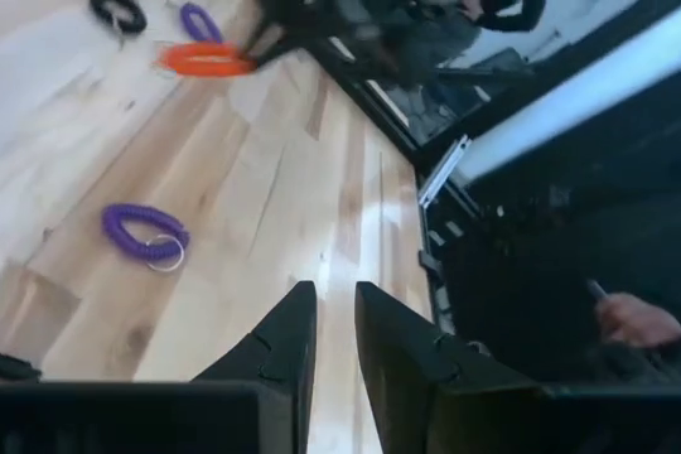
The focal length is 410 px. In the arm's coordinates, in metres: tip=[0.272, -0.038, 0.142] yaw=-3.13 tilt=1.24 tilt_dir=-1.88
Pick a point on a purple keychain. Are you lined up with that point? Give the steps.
Purple keychain: pixel (144, 236)
Spot straight below the gripper: (92, 444)
Offset right in the image ~ -0.013 m, after correcting for the viewing angle (in raw pixels, the point is right of the landing spot)
Offset up in the image ~ 0.125 m
Image right, in the arm's axes = (cos(yaw), sin(yaw)) = (cos(-3.13), sin(-3.13)) = (-1.000, -0.012)
Image up, in the arm's axes = (-sin(yaw), cos(yaw)) = (0.012, -1.000)
Move = offset right * image right + offset up * image up = -0.013 * (-1.000, -0.012) + 0.125 * (0.012, -1.000) = (0.014, -0.125) m
New position = tip + move = (0.272, -0.038) + (0.014, -0.125) = (0.286, -0.163) m
Length of the move = sqrt(0.014**2 + (-0.125)**2) = 0.126 m
Lined up (within 0.02 m)? 0.126 >= 0.02, so no
